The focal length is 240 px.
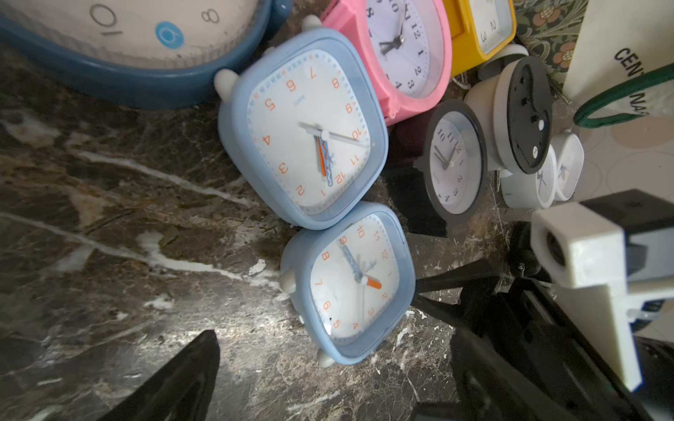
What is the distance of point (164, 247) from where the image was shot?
0.424 ft

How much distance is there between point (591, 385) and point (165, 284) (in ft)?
0.743

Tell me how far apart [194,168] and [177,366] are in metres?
0.096

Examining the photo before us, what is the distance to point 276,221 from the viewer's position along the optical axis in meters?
0.162

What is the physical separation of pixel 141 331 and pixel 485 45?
36.7cm

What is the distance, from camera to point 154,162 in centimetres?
12.5

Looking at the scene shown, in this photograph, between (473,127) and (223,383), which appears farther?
(473,127)

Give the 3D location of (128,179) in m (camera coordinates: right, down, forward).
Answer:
(-0.104, -0.014, 0.120)

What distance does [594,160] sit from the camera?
573mm

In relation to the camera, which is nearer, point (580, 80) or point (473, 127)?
point (473, 127)

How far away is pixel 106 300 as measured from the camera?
11.7cm

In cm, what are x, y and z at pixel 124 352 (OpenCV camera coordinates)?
(-10.8, 6.9, 12.2)

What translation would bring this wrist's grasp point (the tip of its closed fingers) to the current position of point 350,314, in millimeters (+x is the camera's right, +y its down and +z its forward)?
(12, 18, 69)

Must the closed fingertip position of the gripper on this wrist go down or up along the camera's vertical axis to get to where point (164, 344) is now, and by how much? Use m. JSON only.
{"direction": "down", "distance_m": 0.019}

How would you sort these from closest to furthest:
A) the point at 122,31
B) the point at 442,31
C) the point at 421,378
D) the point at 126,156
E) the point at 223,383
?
the point at 122,31, the point at 126,156, the point at 223,383, the point at 442,31, the point at 421,378

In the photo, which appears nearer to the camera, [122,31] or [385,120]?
[122,31]

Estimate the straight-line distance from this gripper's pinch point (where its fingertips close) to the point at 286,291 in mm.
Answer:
56

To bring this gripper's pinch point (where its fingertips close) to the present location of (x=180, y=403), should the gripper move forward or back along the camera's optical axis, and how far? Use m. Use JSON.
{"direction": "back", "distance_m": 0.017}

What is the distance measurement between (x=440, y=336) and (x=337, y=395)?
0.143m

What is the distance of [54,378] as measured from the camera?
0.108 m

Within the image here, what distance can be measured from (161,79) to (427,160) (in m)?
0.169

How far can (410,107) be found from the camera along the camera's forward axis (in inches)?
6.78

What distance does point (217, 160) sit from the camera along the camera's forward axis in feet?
0.464

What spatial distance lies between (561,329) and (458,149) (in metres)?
0.154

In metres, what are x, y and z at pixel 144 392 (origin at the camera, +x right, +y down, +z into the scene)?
(-0.052, 0.047, 0.064)

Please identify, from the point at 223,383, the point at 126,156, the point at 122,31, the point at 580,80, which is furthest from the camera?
the point at 580,80

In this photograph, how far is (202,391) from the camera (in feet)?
0.276
